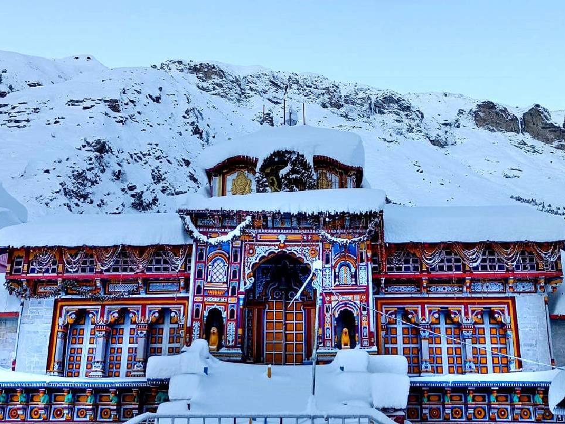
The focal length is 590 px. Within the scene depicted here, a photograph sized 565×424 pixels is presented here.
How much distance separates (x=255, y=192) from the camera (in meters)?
19.1

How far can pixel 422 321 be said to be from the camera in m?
17.4

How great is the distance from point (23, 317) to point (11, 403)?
8.63 feet

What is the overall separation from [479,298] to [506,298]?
2.44 ft

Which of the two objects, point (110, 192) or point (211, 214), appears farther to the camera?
point (110, 192)

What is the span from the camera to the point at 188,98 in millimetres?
79349

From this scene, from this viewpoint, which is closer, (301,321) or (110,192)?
(301,321)

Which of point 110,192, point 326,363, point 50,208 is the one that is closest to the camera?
point 326,363

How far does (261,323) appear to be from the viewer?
17.5 metres

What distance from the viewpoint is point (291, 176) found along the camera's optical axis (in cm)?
1909

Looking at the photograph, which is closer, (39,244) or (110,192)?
(39,244)

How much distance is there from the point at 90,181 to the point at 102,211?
11.7ft

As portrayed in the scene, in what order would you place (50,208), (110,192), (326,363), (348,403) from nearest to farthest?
1. (348,403)
2. (326,363)
3. (50,208)
4. (110,192)

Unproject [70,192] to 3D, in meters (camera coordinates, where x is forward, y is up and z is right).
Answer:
(45.97, 1.50, -16.57)

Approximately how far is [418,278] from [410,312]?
1035 mm

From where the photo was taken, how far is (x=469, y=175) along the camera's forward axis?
71296mm

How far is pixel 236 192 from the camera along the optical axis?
19778 mm

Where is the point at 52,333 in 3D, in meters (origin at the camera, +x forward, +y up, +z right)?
(17.55, -3.63, -6.87)

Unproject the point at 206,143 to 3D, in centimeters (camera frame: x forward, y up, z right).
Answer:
(7029, 814, -912)

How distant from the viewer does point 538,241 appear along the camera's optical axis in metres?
16.8

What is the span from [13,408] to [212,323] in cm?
593

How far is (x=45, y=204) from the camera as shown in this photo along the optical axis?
137ft

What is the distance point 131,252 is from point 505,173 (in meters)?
66.0
